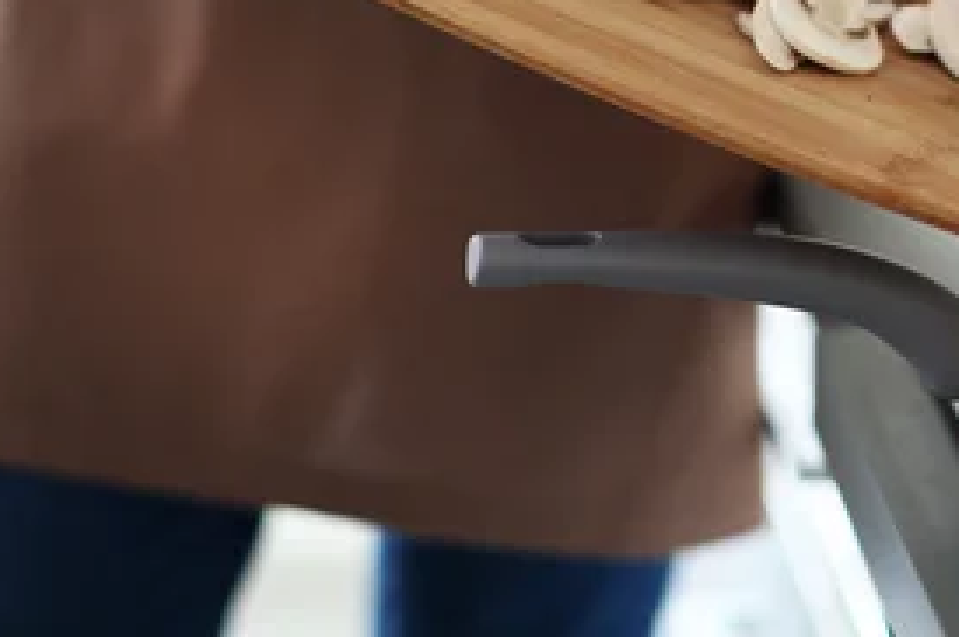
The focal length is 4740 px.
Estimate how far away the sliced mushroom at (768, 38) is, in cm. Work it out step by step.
Edge pixels: (747, 10), (788, 72)
Actual span ≈ 2.7 cm
Span in pixels = √((788 − 747)² + (72 − 10)²) = 74 px
Depth = focal length × actual span ÷ span in pixels = 4740 × 2.7 ÷ 74 = 172.9 cm
